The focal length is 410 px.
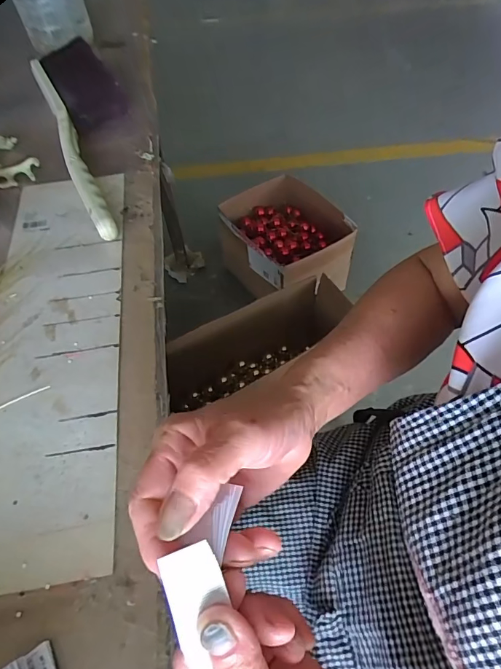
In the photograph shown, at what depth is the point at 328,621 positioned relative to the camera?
306 mm

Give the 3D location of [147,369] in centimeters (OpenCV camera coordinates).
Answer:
(-8.2, 2.8, 33.0)

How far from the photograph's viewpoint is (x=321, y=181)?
158.4 centimetres

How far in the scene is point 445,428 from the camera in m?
0.208

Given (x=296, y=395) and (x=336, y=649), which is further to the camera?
(x=336, y=649)

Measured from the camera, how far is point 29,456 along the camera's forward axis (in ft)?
0.959

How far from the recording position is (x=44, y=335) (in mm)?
353

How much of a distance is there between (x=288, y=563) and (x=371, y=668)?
0.309ft

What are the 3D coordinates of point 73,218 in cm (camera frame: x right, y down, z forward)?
(-18.8, -12.3, 44.0)

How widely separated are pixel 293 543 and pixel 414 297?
0.234 m

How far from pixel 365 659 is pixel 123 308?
32.3 centimetres

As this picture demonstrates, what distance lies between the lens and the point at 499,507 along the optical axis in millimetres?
168

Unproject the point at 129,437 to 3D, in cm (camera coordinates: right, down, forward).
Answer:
(-8.7, 7.4, 29.8)

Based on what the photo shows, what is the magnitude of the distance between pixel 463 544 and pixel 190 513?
120mm

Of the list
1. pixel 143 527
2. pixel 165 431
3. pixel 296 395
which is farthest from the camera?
pixel 296 395

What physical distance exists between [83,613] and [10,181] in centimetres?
43.8

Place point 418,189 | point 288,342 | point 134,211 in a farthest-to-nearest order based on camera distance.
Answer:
point 418,189 → point 288,342 → point 134,211

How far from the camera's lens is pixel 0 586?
0.810ft

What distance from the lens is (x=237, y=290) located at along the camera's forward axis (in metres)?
1.326

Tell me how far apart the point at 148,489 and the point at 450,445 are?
0.148 meters

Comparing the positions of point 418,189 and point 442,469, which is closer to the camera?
point 442,469

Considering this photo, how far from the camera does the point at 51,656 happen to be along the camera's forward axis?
0.738 ft

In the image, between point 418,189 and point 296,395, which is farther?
point 418,189
